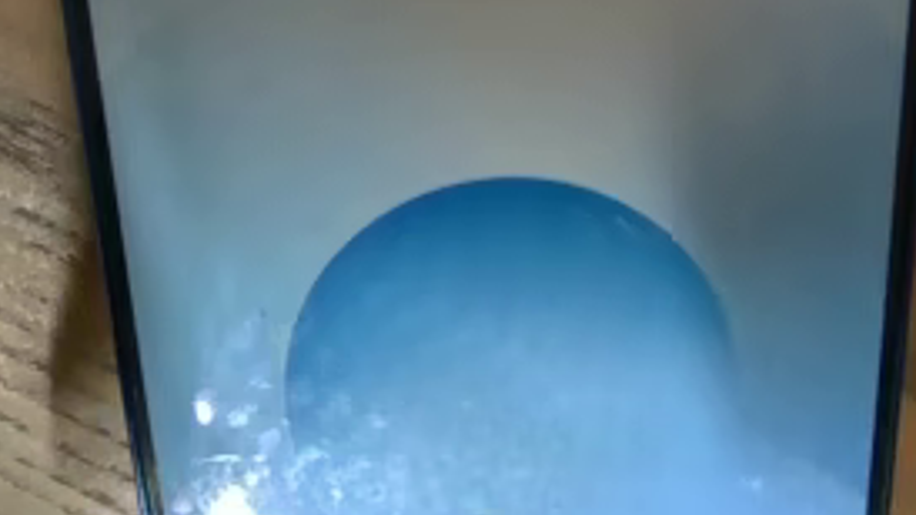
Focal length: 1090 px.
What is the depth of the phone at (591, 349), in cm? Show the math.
True span ~ 7.7 cm
Endpoints: (118, 349), (900, 349)
Apparent span = 900 - 118 = 782 px
Depth = focal length * true span / apparent span = 1090 * 7.7 / 782 = 10.7 cm
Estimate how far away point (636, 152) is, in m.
0.10
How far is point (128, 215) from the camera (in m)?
0.10
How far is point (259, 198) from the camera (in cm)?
10.1
